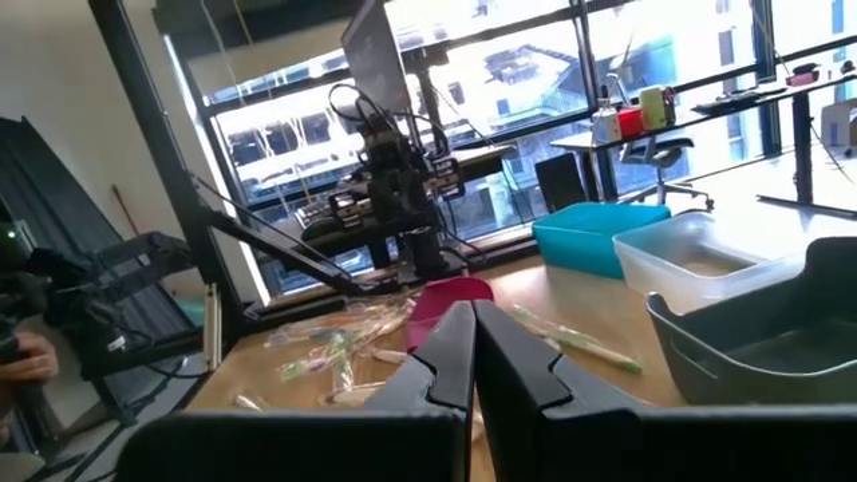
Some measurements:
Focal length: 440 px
Left or right of the claw is the grey bin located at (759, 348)?
(A) right
(B) left
(A)
How far should the fingers shift up or down, in the wrist frame, to be in line with the grey bin?
(A) down 16.5 cm
(B) up 16.5 cm
(A)
Camera distance of the grey bin?
(A) 37.8 cm
(B) 12.4 cm
(C) 7.1 cm
(D) 21.6 cm
(A)
